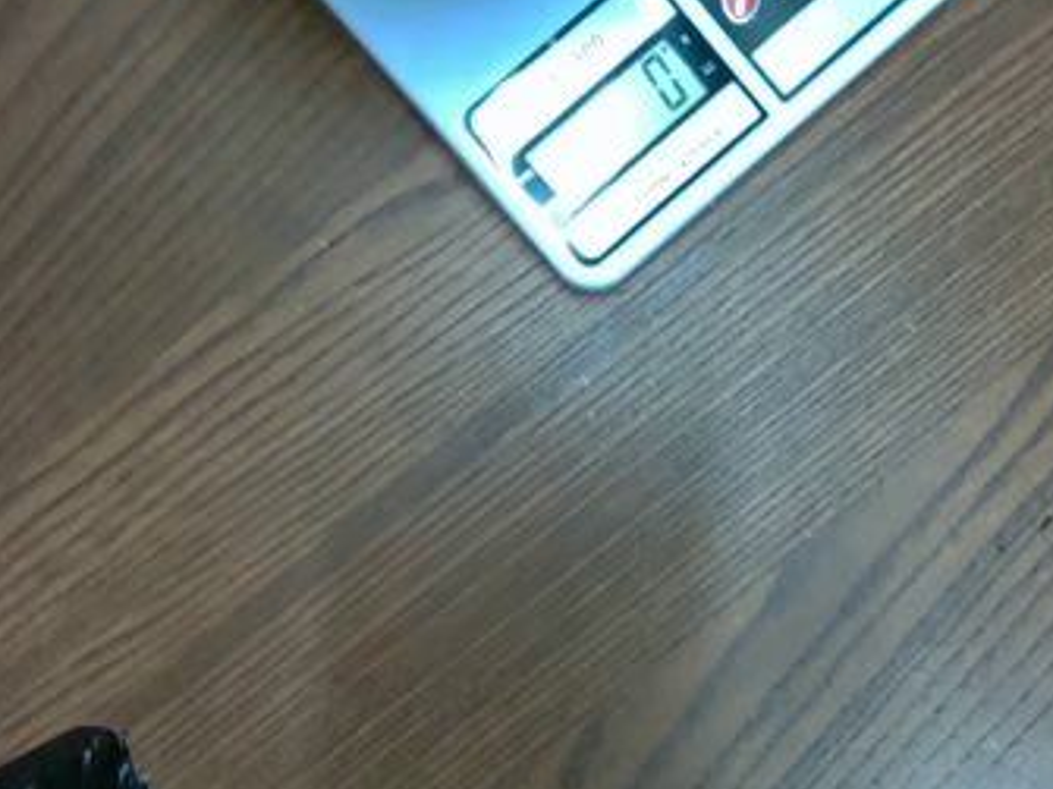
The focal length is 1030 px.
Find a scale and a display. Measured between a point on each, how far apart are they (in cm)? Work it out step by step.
Scale: pixel (617, 42), depth: about 28.5 cm
Display: pixel (652, 92), depth: about 28.7 cm
Gap in the image plane: about 1.7 cm
Depth gap = 28.7 - 28.5 = 0.2 cm
Straight-line distance = sqrt(gap in the image plane^2 + depth gap^2) = sqrt(1.7^2 + 0.2^2) = 1.7 cm
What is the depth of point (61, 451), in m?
0.30
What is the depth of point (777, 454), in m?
0.30
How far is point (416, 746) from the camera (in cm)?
30.0
